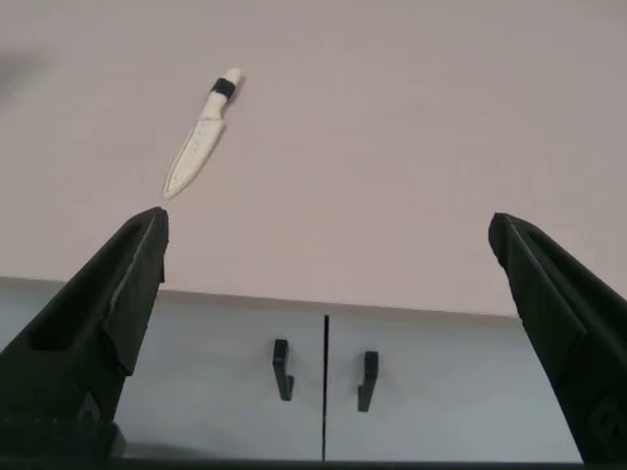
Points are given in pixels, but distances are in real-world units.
Q1. What distance is there between point (205, 37) and point (385, 439)?
A1. 0.593 m

Q2. Depth of point (538, 261) from the viewer?
A2. 0.106 m

Q3. Is point (205, 37) nearer than 0.9 m to the camera or not? Answer yes or no.
A3. yes

Q4. Estimate the real-world distance between point (387, 150) and point (251, 391).
A4. 0.306 m

Q5. How far off is point (491, 31) from point (516, 183)?
A5. 0.292 m

Q6. I'm trying to tell which is farther from the camera, point (251, 391) or point (387, 150).
A6. point (251, 391)

Q7. Of point (491, 31) and point (516, 183), which is a longer way from the camera?
A7. point (491, 31)

Q8. I'd like the distance from the camera to point (385, 439).
A8. 0.548 m

